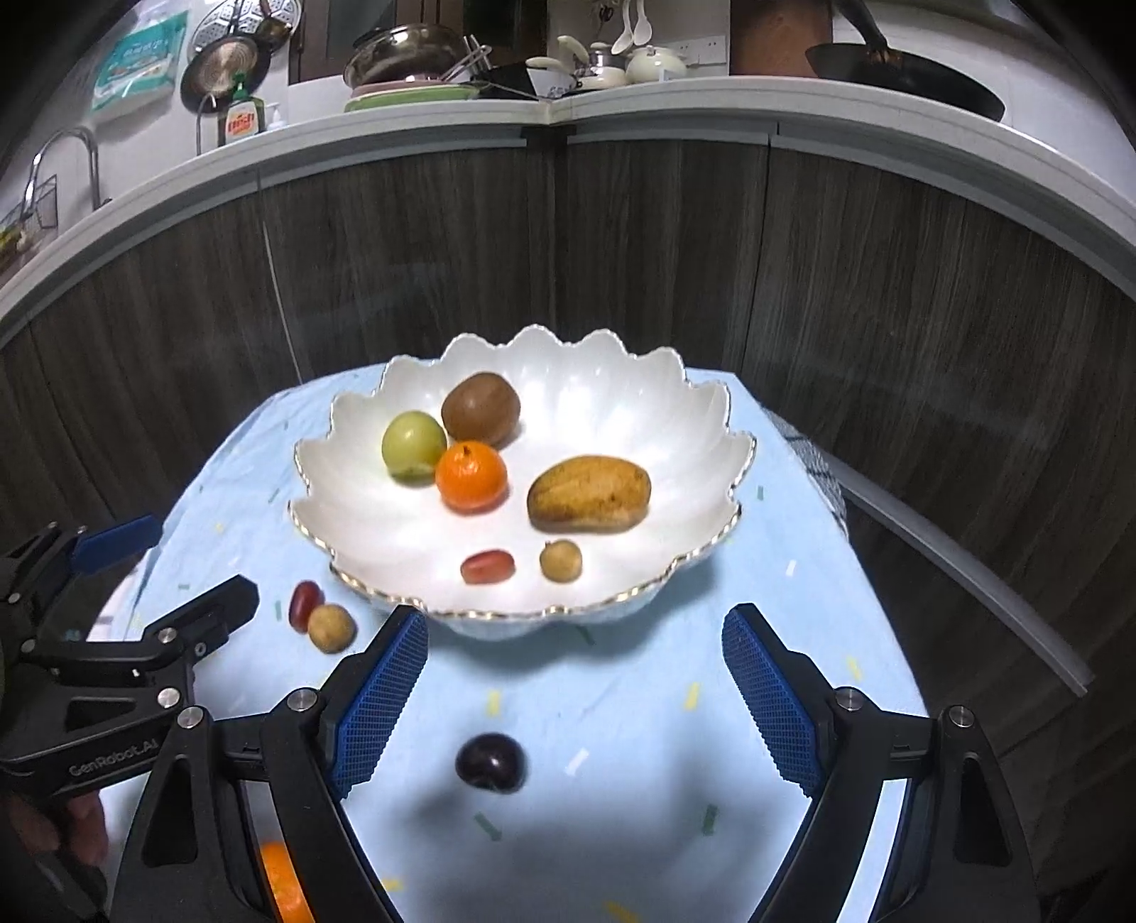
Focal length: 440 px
(1) How wide does the hand have to open to take the mango? Reply in plain English.
Solution: The mango measures 4.7 centimetres across.
(2) The kiwi is how far from the camera? Reply in plain English.
Solution: The distance between the camera and the kiwi comes out to 30.8 centimetres.
(3) Identify the one closer to the camera: the scalloped white bowl or the dark plum. Reply in plain English.
Solution: From the camera's viewpoint, the closer of the scalloped white bowl and the dark plum is the dark plum.
(4) Let me know the depth of the mango. Reply in plain English.
Solution: The distance between the camera and the mango comes out to 25.1 centimetres.
(5) Tell me how wide the tangerine is. Reply in plain English.
Solution: A gripper closing on the tangerine needs an opening of about 4.7 centimetres.
(6) Give me the depth of the green fruit. Reply in plain English.
Solution: Relative to the camera, the green fruit sits at a depth of 28.2 centimetres.
(7) how big is the mango lengthwise
Reply in plain English.
Solution: The real-world length of the mango comes to approximately 7.3 centimetres.
